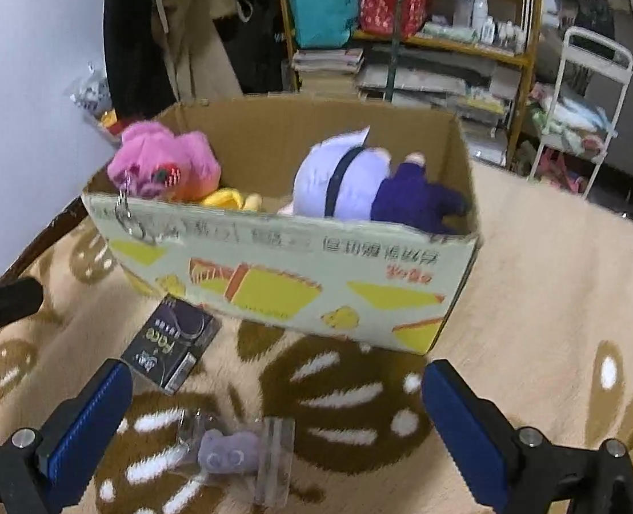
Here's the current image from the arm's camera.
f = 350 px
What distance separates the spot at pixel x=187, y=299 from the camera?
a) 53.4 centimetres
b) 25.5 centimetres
b
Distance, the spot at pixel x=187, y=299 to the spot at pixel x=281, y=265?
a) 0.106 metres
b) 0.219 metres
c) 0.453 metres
a
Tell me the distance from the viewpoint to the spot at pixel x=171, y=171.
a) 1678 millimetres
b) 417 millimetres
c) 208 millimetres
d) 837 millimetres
c
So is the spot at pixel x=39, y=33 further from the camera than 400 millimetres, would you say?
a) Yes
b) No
a
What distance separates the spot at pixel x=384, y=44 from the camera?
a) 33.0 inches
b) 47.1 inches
a
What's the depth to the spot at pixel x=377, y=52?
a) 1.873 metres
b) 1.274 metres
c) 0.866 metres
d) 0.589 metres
c
